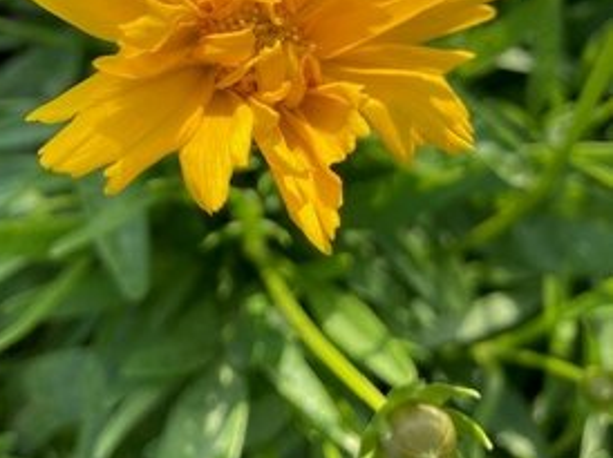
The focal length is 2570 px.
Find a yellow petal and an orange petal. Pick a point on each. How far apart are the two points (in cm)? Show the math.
Yellow petal: pixel (124, 121), depth: about 26.2 cm
Orange petal: pixel (218, 148), depth: about 25.9 cm
Offset in the image plane: about 1.0 cm
Depth offset = 26.2 - 25.9 = 0.3 cm
Distance = sqrt(offset in the image plane^2 + depth offset^2) = sqrt(1.0^2 + 0.3^2) = 1.0 cm
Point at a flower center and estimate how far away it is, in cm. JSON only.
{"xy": [256, 45], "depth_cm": 27.1}
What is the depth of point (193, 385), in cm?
31.8
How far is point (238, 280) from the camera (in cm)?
33.4
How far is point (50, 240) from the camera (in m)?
0.314
